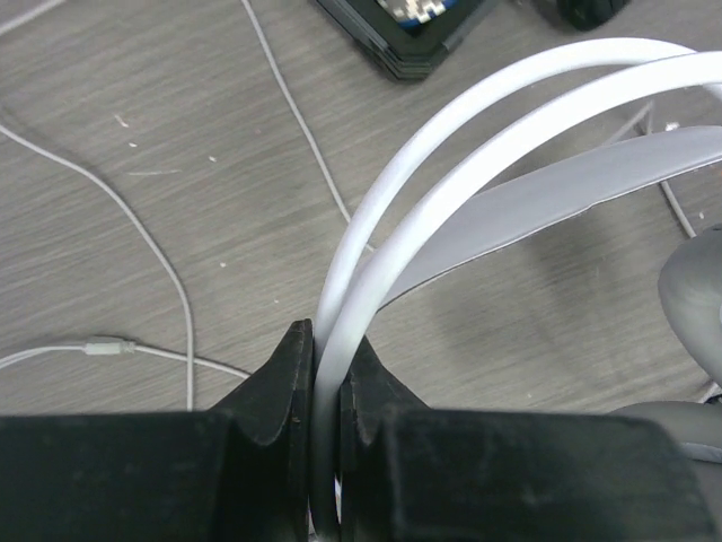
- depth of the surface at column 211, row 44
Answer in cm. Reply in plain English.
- 31.7cm from the camera.
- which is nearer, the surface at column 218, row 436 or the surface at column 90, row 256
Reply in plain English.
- The surface at column 218, row 436 is closer.
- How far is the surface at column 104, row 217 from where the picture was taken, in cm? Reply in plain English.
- Close to 33.2cm.
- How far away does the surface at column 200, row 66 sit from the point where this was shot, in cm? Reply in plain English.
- Close to 31.9cm.
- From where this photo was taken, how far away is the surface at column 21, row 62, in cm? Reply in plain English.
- That's 31.5cm.
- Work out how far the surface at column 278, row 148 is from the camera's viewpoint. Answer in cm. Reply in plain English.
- Approximately 32.9cm.
